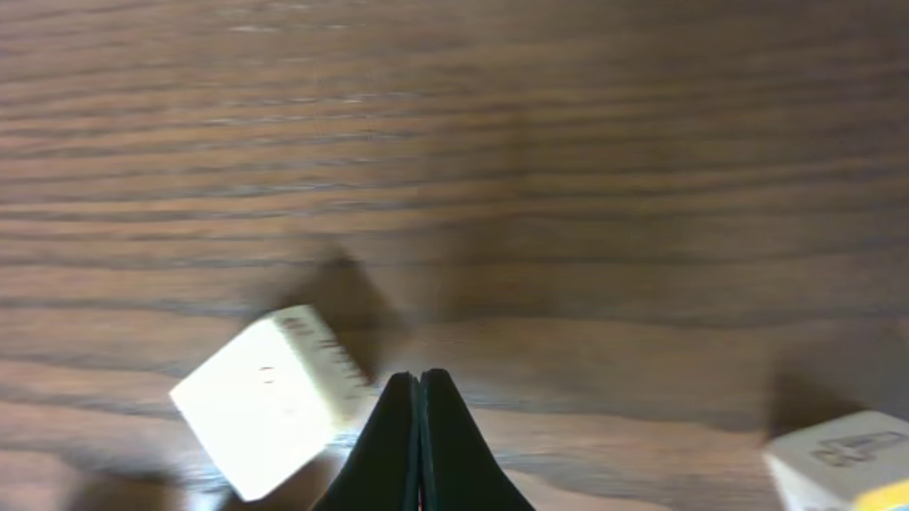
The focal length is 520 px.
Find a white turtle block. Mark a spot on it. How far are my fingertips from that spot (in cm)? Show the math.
Where the fingertips would meet: pixel (410, 411), depth ≈ 9.5 cm
White turtle block: pixel (269, 398), depth ≈ 11.2 cm
Ahead = object depth − fingertip depth = 11.2 − 9.5 = 1.7 cm
Right of the fingertips ≈ -3.1 cm
Down from the fingertips ≈ 0.4 cm
Straight-line distance = √(ahead² + right² + down²) = √(1.7² + (-3.1)² + 0.4²) = 3.6 cm
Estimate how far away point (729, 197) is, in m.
0.137
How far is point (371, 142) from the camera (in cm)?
14.8
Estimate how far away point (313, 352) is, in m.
0.124
